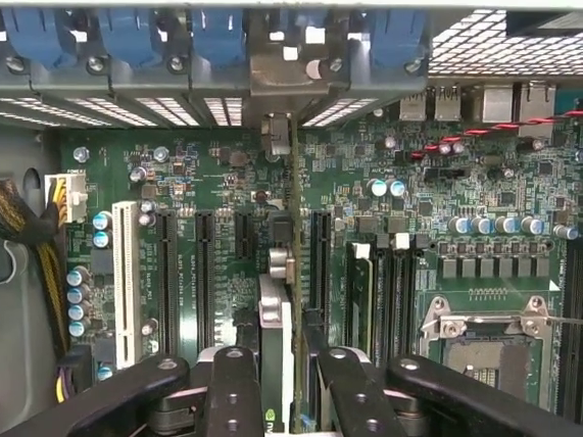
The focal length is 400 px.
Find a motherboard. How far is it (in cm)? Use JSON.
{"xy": [434, 250], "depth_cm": 21.9}
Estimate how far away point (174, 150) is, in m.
0.21
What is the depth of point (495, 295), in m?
0.22
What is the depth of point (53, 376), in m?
0.21
